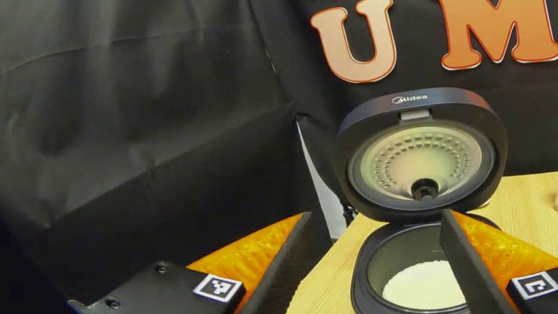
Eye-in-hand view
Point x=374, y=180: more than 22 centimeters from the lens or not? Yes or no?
yes

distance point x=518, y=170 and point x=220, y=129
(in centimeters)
about 100.1 centimeters

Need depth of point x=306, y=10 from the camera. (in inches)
about 36.3 inches

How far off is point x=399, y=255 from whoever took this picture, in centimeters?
about 40.7 centimeters

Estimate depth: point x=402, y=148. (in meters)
about 0.323 meters

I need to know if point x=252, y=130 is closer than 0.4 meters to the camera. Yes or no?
no

